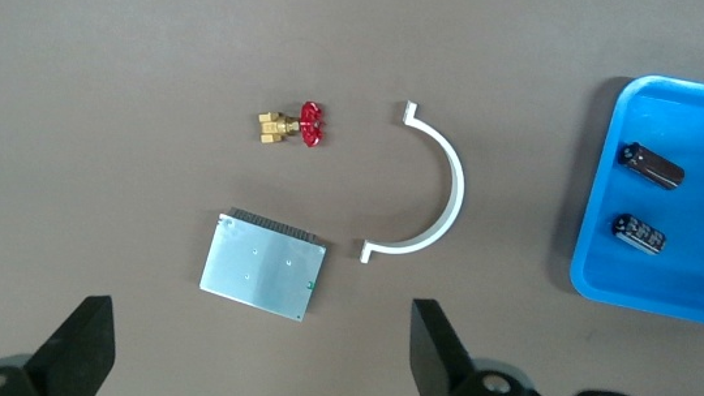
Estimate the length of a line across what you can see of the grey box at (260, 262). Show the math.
Physical size ~ 13.1 cm
Edge pixels: (211, 246), (316, 281)
Apparent size = sqrt((316 - 211)**2 + (281 - 246)**2) = 111 px
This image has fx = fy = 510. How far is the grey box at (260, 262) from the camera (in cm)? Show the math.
Depth = focal length * physical size / apparent size = 510 * 13.1 / 111 = 60.2 cm
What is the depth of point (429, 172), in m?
0.605
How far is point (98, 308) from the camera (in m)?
0.140
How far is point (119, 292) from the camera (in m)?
0.654
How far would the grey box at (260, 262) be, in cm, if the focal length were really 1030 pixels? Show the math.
Depth = focal length * physical size / apparent size = 1030 * 13.1 / 111 = 121.6 cm
